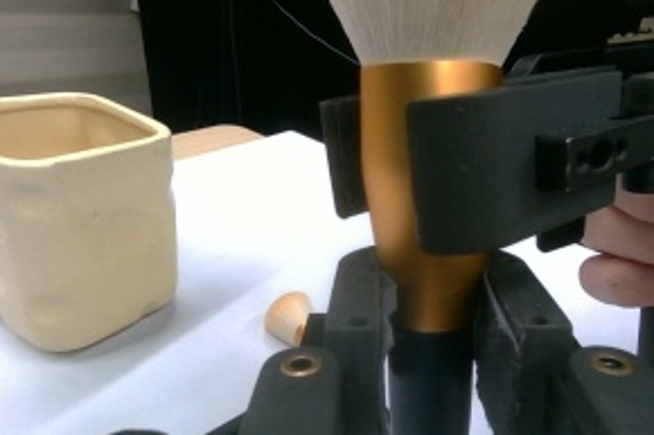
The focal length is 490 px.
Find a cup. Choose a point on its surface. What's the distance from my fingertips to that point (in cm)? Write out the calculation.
Where the fingertips would meet: pixel (423, 289), depth ≈ 11.4 cm
Cup: pixel (50, 161), depth ≈ 19.7 cm
Ahead = object depth - fingertip depth = 19.7 - 11.4 = 8.3 cm
Right of the fingertips ≈ -14.4 cm
Down from the fingertips ≈ -4.7 cm
Distance = √(ahead² + right² + down²) = √(8.3² + (-14.4)² + (-4.7)²) = 17.3 cm
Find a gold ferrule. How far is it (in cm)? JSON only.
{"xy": [436, 278], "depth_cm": 8.4}
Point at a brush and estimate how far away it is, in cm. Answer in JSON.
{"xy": [431, 34], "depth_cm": 6.8}
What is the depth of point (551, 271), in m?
0.414
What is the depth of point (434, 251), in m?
0.076
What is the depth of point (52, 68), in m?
1.366
